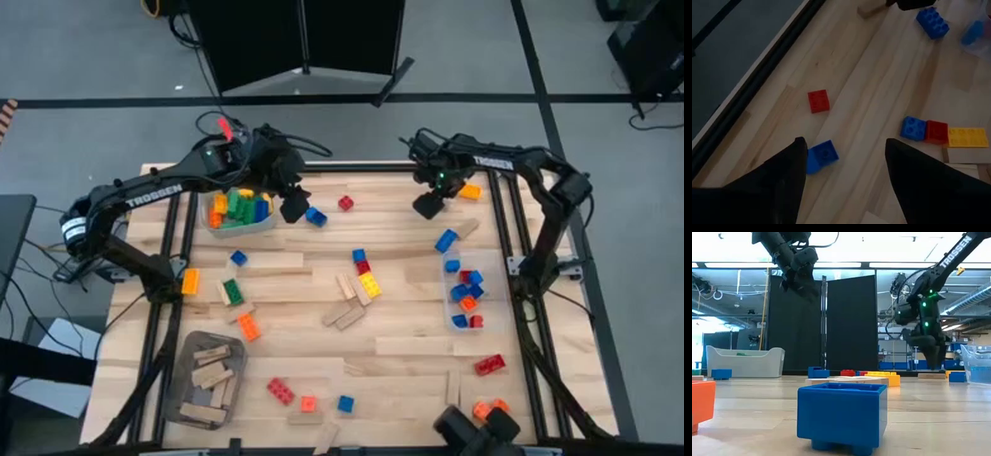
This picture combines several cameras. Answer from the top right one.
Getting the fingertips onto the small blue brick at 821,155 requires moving two centimetres left, ten centimetres down and sixteen centimetres forward.
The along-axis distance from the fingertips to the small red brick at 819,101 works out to twenty-three centimetres.
